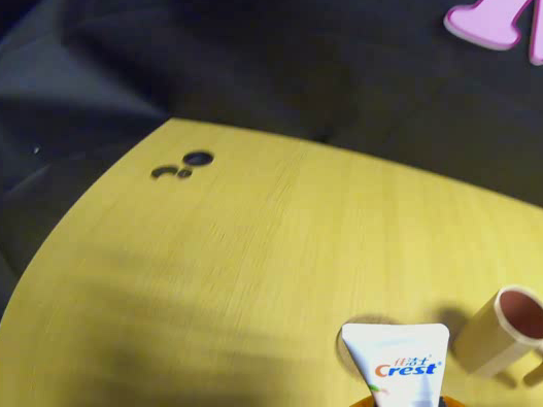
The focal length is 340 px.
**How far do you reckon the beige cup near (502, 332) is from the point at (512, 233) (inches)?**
My estimate is 13.2 inches.

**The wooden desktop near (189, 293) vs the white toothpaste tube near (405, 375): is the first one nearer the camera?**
No

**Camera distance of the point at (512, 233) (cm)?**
That's 45.8 centimeters.

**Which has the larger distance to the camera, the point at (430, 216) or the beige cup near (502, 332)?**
The point at (430, 216) is the farther one.

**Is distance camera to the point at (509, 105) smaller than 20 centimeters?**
No

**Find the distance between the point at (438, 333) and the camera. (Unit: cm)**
It's about 9.8 centimeters away.

